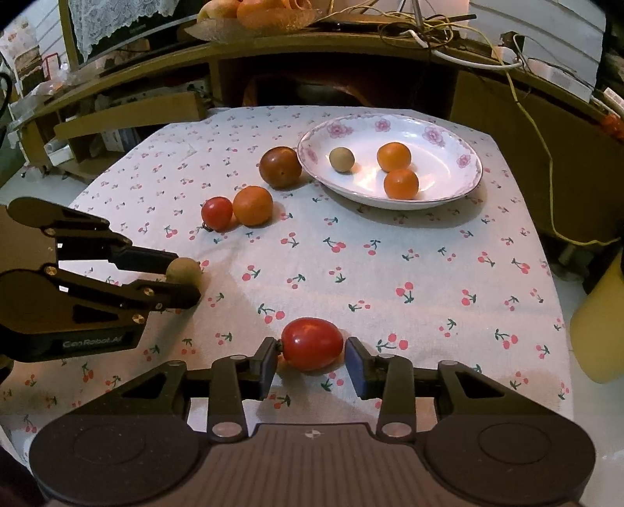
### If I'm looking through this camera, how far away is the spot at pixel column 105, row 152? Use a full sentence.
The spot at pixel column 105, row 152 is at a depth of 72.5 cm.

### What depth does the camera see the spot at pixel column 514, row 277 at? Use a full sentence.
The camera sees the spot at pixel column 514, row 277 at a depth of 18.6 cm.

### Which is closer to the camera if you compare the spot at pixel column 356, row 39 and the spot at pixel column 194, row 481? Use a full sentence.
Depth-wise, of the spot at pixel column 356, row 39 and the spot at pixel column 194, row 481, the nearer is the spot at pixel column 194, row 481.

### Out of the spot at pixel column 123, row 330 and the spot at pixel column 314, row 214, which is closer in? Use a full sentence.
Between the spot at pixel column 123, row 330 and the spot at pixel column 314, row 214, the one more in the foreground is the spot at pixel column 123, row 330.

